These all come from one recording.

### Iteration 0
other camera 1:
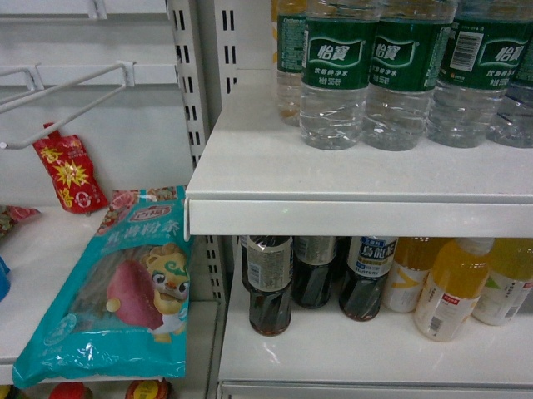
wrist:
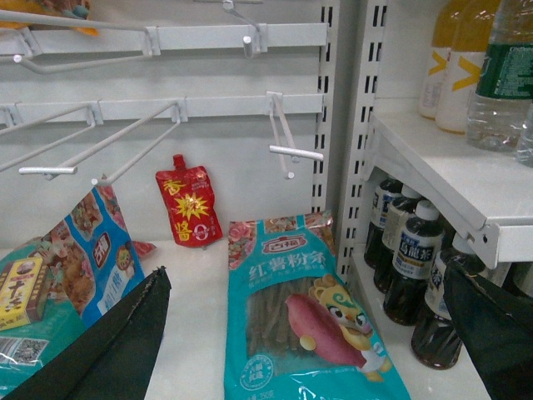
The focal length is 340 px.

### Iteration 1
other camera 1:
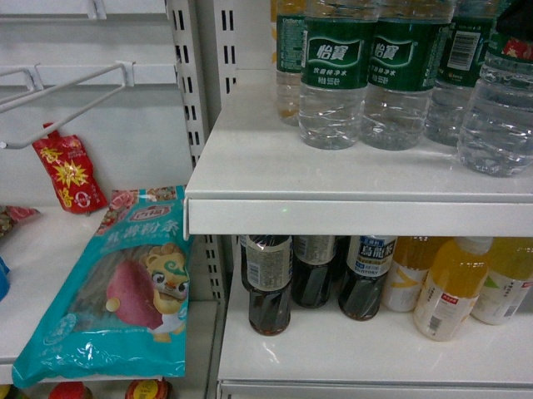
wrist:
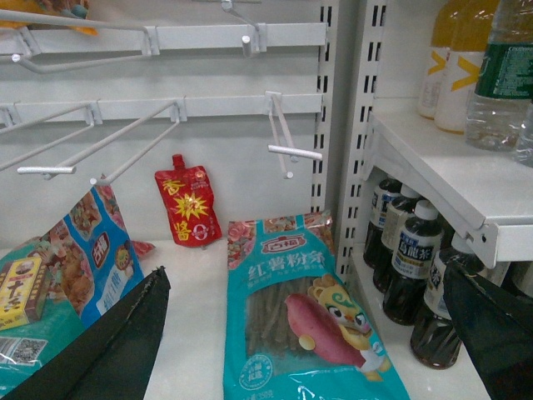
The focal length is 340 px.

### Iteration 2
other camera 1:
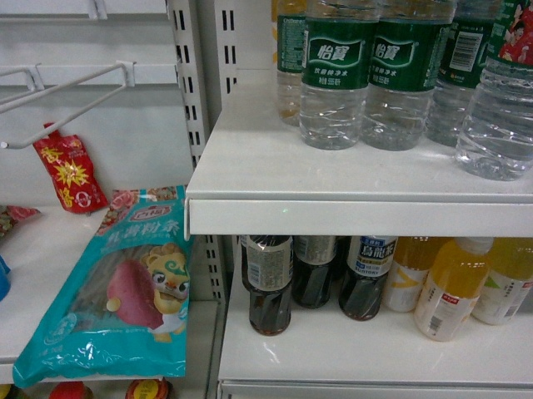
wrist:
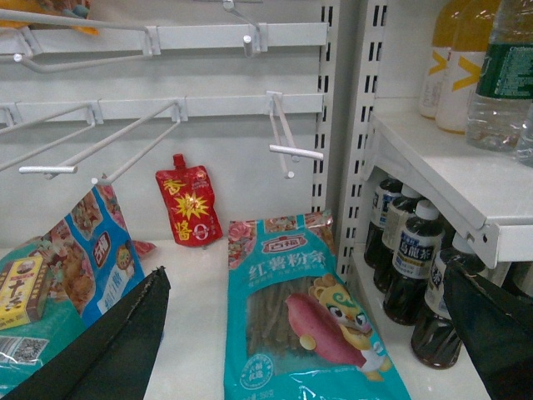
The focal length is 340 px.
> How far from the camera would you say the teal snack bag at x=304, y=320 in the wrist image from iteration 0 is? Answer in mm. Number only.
423
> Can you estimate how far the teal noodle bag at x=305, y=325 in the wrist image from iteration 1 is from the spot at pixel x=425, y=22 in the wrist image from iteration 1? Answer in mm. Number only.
474
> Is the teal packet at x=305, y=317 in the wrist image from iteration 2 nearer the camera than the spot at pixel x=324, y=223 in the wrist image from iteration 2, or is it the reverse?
teal packet at x=305, y=317 in the wrist image from iteration 2
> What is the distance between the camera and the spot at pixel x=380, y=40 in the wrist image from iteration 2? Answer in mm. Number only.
514
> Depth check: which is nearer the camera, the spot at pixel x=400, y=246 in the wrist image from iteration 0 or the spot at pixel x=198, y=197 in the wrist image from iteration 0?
spot at pixel x=400, y=246 in the wrist image from iteration 0
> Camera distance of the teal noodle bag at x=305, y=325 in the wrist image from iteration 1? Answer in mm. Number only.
417
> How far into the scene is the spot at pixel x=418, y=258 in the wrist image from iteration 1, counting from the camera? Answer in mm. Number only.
472
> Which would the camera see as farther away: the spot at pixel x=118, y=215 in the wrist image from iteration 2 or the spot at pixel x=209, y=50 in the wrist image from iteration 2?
spot at pixel x=209, y=50 in the wrist image from iteration 2
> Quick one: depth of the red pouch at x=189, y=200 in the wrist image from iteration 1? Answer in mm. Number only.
610
